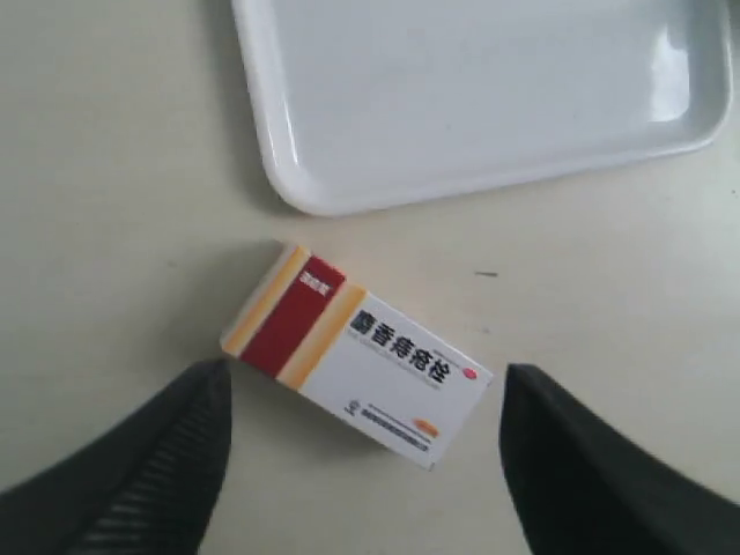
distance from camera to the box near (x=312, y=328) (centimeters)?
26.0 cm
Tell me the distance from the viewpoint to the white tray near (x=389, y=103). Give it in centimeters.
28.9 cm
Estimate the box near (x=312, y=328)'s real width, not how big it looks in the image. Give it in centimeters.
5.6 cm
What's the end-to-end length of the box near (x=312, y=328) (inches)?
4.8 in
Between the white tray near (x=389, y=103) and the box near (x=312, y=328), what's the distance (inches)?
4.7 in
